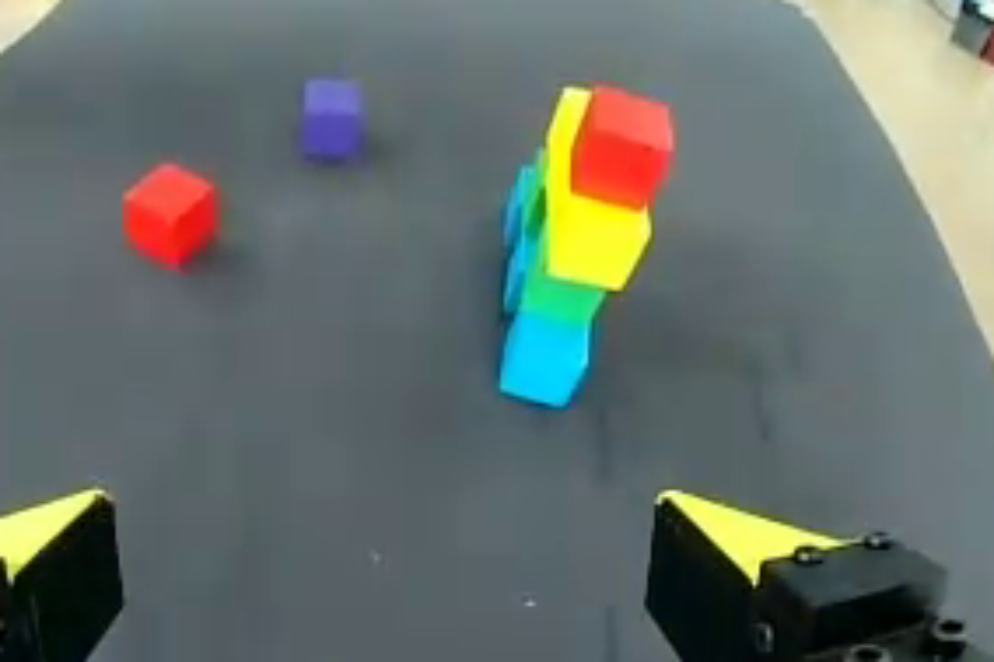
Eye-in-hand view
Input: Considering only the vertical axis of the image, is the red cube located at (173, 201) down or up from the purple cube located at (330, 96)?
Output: Down.
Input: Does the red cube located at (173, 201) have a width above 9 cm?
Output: No.
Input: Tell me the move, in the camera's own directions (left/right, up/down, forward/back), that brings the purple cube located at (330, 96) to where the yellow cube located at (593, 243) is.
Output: Right 10.9 cm, down 7.8 cm and back 12.4 cm.
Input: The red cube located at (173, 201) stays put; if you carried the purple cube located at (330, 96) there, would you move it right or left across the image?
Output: Left.
